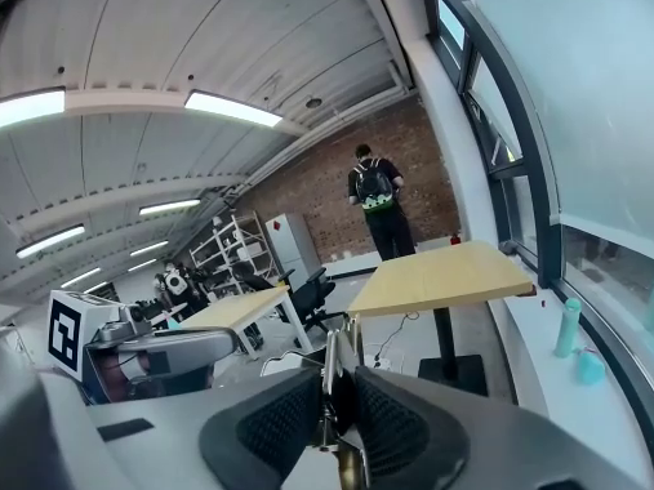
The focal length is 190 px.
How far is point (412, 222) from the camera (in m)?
3.056
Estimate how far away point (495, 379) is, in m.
0.876
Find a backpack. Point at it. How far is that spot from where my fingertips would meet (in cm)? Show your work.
Where the fingertips would meet: pixel (325, 361), depth ~ 10.7 cm
Backpack: pixel (381, 199), depth ~ 183.2 cm
Forward = object depth - fingertip depth = 183.2 - 10.7 = 172.5 cm
Right of the fingertips ~ 43.2 cm
Down from the fingertips ~ -74.3 cm
Total distance = sqrt(forward**2 + right**2 + down**2) = sqrt(172.5**2 + 43.2**2 + (-74.3)**2) = 192.7 cm
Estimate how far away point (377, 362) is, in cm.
133.0
